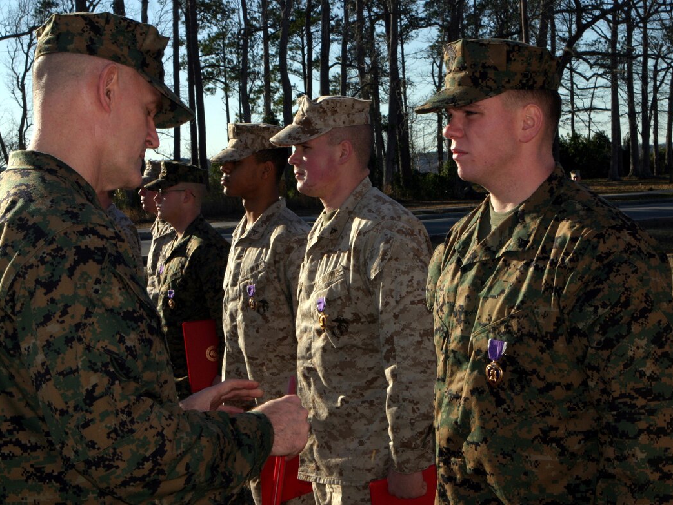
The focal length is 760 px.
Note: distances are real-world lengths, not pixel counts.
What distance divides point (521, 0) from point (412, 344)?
19729 mm

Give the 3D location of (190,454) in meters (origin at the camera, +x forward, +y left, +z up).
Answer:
(1.81, 0.35, -0.48)

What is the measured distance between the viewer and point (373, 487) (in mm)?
3146

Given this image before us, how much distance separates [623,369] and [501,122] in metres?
0.91

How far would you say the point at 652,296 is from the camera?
77.2 inches

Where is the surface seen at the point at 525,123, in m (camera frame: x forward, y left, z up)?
(2.45, -0.61, 0.42)

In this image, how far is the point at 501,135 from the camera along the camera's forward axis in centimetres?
245

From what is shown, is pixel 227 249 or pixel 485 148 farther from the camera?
pixel 227 249

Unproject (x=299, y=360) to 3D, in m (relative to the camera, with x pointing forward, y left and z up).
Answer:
(3.60, 0.17, -0.51)

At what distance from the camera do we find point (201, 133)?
3008 centimetres

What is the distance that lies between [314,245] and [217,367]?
1.64m

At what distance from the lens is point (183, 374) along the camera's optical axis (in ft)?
17.0

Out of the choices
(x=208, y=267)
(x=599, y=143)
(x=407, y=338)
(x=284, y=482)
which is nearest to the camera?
(x=407, y=338)

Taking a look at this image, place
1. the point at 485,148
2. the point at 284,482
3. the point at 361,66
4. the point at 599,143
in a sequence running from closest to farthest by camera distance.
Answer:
the point at 485,148 → the point at 284,482 → the point at 361,66 → the point at 599,143

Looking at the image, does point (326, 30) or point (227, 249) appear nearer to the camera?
point (227, 249)

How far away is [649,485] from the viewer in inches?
74.9

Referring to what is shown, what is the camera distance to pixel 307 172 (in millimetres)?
3825

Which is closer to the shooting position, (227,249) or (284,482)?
(284,482)

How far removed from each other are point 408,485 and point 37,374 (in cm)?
184

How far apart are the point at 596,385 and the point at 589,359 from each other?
0.24 feet

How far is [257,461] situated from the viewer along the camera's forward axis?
199 cm

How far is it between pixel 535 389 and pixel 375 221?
1.41 m

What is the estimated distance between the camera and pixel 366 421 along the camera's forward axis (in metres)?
3.36
